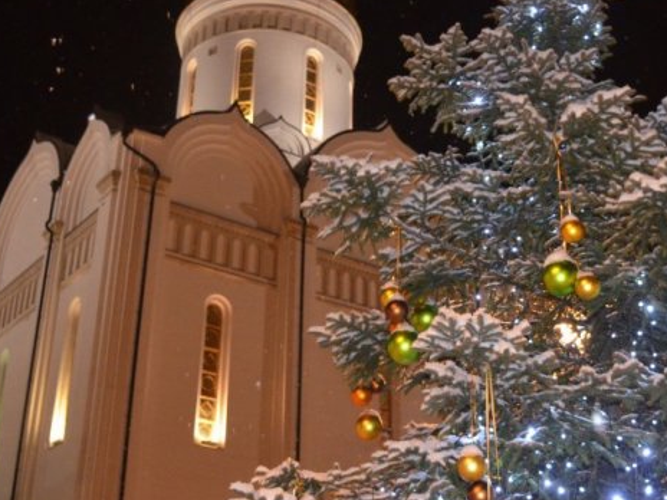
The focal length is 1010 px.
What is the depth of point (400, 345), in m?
5.77
